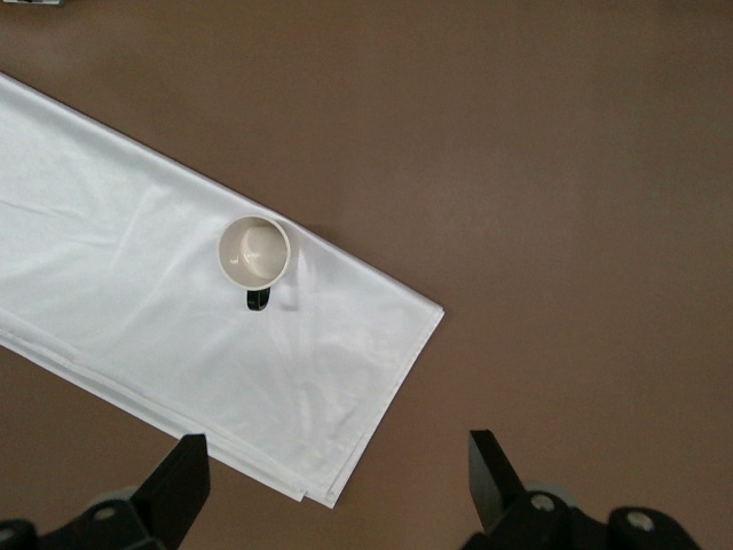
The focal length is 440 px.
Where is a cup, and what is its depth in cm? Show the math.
Location: (255, 249)
Opposite edges: (233, 221), (275, 282)
Size in the image = √((275 - 233)² + (282 - 221)²) = 74 px
Actual size ≈ 10.3 cm
Distance = focal length · actual size / size in the image = 440 · 10.3 / 74 = 61.2 cm
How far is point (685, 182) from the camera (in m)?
0.607
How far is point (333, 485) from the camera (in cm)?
64.6
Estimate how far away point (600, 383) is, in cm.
62.8
